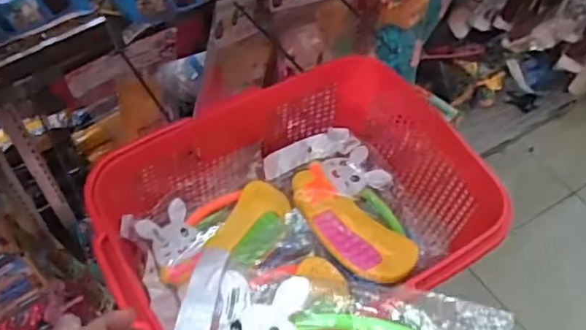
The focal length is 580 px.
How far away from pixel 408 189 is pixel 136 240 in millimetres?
344

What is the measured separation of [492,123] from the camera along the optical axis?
165.8 cm

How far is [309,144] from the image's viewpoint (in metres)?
0.781

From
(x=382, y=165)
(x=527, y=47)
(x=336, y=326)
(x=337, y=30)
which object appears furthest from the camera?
(x=527, y=47)

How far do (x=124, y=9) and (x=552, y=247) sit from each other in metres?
1.337

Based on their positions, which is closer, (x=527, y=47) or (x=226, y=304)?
(x=226, y=304)

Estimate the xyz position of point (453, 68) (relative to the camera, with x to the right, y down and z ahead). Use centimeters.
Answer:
(40.7, -24.6, 161.6)

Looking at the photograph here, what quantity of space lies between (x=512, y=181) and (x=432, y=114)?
1124mm

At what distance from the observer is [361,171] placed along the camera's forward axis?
770mm

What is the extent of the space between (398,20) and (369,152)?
36.8 centimetres

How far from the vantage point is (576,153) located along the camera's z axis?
1.726 m

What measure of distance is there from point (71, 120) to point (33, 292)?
2.255 feet

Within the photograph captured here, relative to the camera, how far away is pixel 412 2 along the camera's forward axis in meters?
1.044

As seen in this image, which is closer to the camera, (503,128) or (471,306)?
(471,306)

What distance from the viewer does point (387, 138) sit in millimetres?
749

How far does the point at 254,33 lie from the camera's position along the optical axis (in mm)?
969

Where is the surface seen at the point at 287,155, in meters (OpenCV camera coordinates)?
(-0.009, -0.011, 0.773)

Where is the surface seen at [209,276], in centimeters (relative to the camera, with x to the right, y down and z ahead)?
(-6.7, 8.8, 45.3)

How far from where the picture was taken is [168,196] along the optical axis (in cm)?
70.4

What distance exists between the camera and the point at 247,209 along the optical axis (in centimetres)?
71.3

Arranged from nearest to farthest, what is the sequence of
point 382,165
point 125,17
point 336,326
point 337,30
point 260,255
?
1. point 336,326
2. point 125,17
3. point 260,255
4. point 382,165
5. point 337,30

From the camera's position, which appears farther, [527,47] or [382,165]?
[527,47]

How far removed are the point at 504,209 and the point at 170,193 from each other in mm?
369
